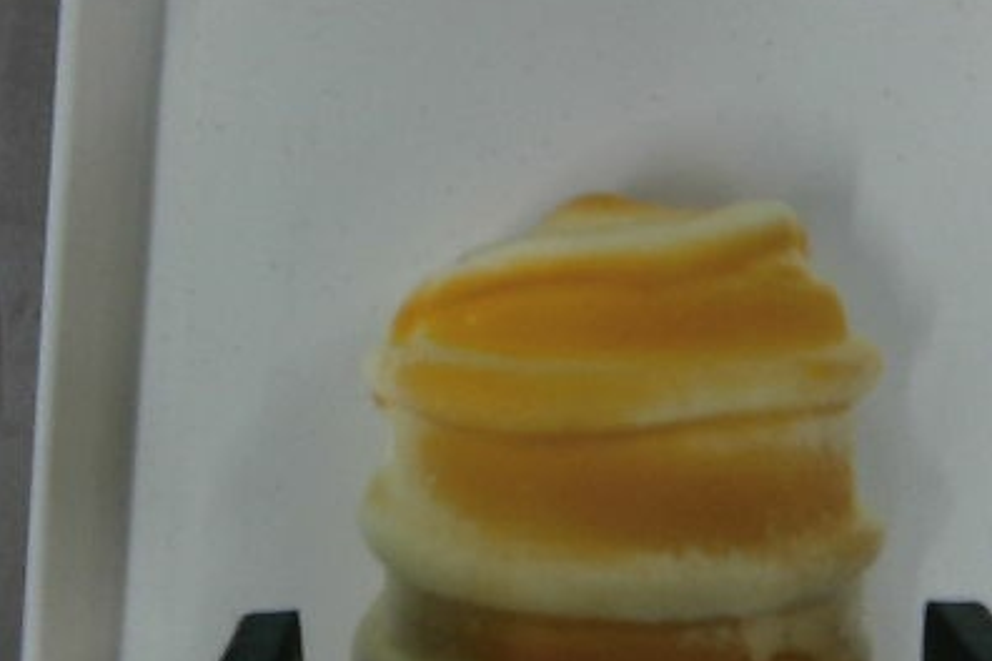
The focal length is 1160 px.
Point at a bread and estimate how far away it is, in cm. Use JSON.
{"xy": [617, 474], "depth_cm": 13.5}
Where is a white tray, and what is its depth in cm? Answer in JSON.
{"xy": [467, 1], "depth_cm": 16.4}
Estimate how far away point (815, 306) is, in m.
0.145
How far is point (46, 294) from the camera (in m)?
0.158
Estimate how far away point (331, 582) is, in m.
0.174
